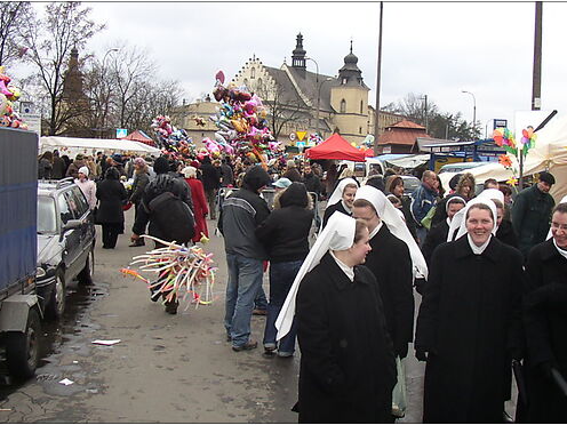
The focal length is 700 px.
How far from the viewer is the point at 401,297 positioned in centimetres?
514

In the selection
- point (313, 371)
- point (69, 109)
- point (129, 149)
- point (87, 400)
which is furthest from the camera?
point (69, 109)

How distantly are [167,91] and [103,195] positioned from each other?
170ft

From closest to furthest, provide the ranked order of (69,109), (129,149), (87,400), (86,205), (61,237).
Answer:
(87,400) < (61,237) < (86,205) < (129,149) < (69,109)

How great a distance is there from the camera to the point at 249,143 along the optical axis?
2103 cm

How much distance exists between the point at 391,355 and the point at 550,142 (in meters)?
9.93

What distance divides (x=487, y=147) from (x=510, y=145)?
1855 centimetres

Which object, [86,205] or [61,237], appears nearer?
[61,237]

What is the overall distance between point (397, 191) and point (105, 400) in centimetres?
521

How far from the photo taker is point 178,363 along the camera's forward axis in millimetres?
7216

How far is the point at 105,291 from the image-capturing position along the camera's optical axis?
1092 centimetres

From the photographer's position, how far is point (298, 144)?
4074 cm

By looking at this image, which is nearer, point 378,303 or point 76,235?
point 378,303

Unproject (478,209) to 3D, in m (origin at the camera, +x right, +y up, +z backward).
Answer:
(1.29, 0.02, -4.58)

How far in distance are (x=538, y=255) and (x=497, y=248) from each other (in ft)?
0.96

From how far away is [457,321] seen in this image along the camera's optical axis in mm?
4542

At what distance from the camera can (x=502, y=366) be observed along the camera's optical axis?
14.9ft

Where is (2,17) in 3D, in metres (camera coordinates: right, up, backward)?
(-12.38, 8.60, -30.94)

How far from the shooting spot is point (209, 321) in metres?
9.13

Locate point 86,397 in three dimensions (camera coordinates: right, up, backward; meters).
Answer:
(-1.71, -1.60, -6.08)

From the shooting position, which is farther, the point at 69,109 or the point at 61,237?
the point at 69,109

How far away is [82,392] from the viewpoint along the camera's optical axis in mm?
6207

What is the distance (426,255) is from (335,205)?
113 centimetres
